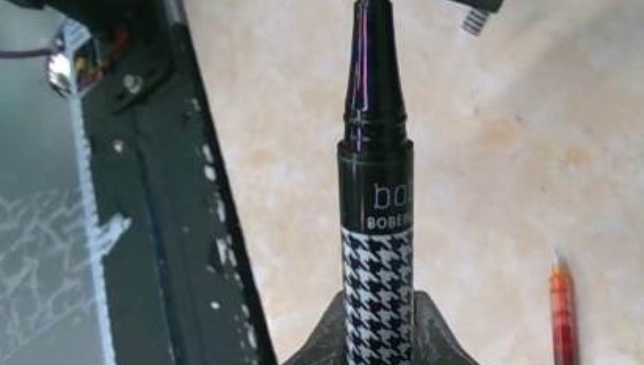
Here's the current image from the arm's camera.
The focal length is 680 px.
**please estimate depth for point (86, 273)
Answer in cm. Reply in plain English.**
The distance from the camera to point (86, 273) is 52.6 cm.

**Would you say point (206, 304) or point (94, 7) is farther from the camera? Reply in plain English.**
Between point (206, 304) and point (94, 7), the more distant from the lens is point (94, 7).

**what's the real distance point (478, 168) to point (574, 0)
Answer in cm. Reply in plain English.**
The actual distance between point (478, 168) and point (574, 0) is close to 10.4 cm.

